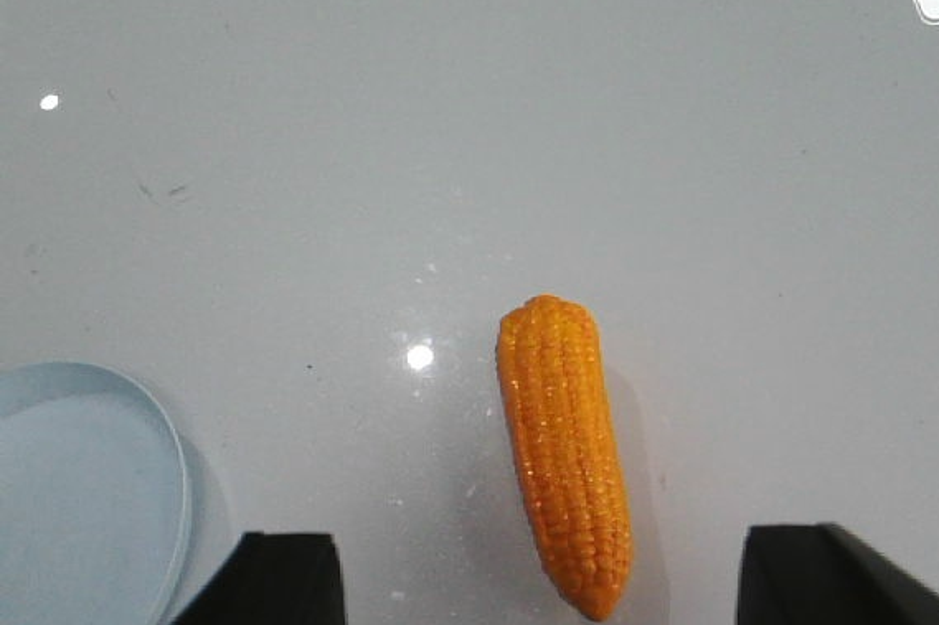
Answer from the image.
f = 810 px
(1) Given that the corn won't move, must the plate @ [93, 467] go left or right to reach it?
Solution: Right
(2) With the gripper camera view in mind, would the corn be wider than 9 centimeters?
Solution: No
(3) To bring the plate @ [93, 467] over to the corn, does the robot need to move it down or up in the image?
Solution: Up
